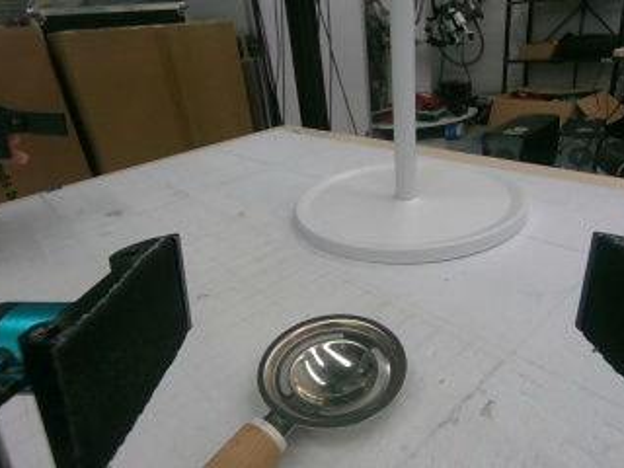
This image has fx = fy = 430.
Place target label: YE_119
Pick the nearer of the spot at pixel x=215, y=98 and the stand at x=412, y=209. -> stand at x=412, y=209
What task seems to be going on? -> Picking up a kitchen utensil
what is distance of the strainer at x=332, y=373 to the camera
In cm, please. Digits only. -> 20.4
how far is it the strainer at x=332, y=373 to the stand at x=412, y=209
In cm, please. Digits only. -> 19.4
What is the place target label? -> The place target label is YE_119.
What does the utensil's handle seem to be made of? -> Light-colored wood
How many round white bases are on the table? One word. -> One
